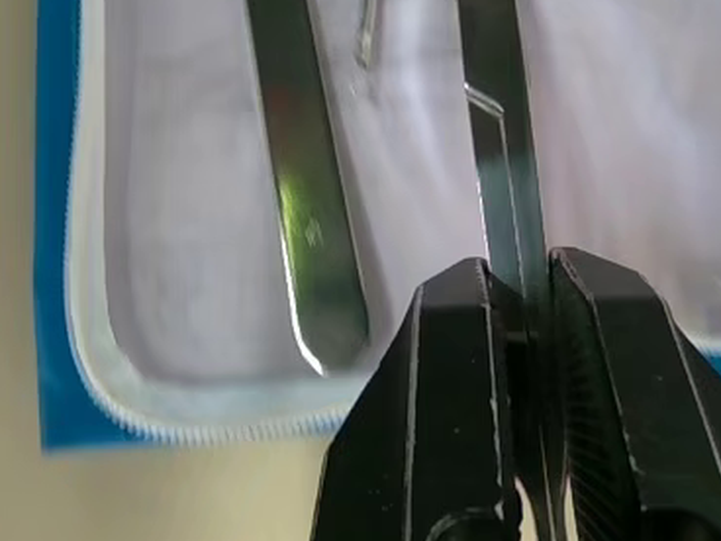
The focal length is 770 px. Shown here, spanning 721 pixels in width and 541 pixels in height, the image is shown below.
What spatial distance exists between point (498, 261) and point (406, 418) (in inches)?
1.75

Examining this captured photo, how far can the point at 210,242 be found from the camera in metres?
0.125

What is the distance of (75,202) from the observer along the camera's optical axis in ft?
0.411

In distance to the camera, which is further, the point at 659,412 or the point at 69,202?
the point at 69,202

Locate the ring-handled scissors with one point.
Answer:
[494, 100]

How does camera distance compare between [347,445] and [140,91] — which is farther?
[140,91]

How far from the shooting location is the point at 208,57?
0.124 m

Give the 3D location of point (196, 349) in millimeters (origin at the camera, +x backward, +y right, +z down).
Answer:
(-125, -25, 12)

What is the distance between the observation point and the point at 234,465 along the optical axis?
0.424 ft

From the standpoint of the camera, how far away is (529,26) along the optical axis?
121 mm

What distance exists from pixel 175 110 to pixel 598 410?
3.30 inches

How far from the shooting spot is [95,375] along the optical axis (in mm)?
126

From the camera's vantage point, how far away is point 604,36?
0.123 meters

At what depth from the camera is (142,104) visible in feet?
0.404

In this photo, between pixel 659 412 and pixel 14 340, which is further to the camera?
pixel 14 340

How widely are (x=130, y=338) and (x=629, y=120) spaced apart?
8.8 cm

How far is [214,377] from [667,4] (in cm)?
9.7

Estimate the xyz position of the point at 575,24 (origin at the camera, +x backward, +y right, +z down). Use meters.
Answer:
(-0.122, 0.035, -0.041)
